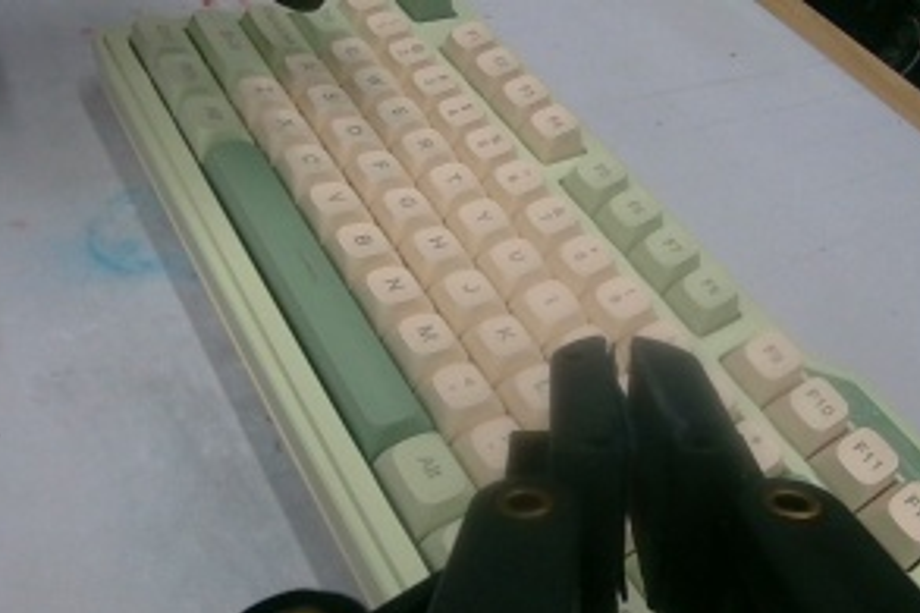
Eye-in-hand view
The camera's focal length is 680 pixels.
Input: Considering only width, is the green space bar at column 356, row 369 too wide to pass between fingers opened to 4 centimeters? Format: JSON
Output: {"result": false}
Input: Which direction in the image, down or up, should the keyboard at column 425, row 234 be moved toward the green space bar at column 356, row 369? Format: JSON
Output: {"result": "down"}
